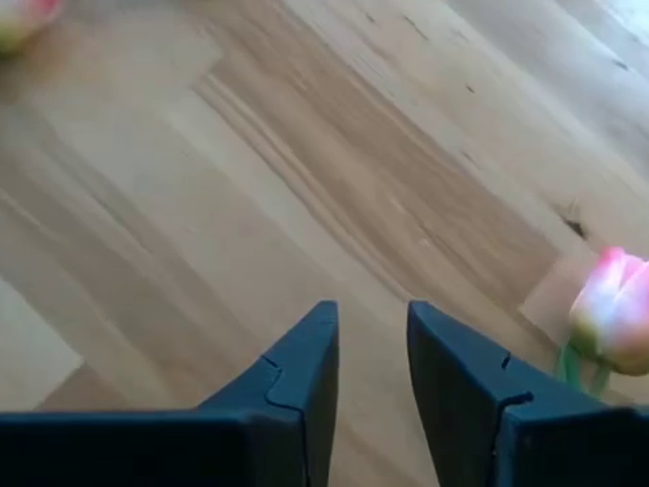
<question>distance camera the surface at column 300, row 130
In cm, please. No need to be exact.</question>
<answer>19</answer>
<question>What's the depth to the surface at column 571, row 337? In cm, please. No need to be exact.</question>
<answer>18</answer>
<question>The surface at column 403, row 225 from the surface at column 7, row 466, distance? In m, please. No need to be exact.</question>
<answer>0.16</answer>
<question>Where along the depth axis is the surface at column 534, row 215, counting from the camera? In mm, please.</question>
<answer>193</answer>
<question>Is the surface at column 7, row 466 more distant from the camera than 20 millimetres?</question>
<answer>yes</answer>
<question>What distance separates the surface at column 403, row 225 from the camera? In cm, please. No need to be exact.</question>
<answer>19</answer>
